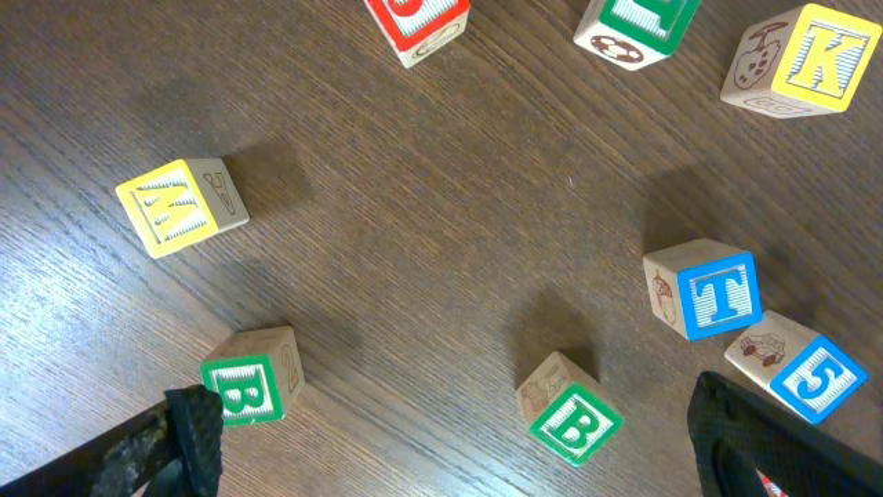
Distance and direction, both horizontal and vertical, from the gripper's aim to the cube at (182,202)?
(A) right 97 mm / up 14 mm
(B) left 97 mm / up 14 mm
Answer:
(B)
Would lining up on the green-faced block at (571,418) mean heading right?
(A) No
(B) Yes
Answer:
(B)
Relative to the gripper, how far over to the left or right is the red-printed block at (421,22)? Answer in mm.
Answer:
left 6 mm
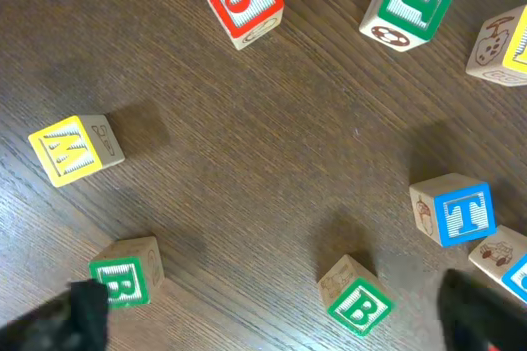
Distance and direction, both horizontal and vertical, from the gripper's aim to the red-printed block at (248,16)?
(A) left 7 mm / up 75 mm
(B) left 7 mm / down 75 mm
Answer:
(A)
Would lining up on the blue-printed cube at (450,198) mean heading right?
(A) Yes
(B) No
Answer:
(A)
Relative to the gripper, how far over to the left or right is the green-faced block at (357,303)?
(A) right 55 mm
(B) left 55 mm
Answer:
(A)
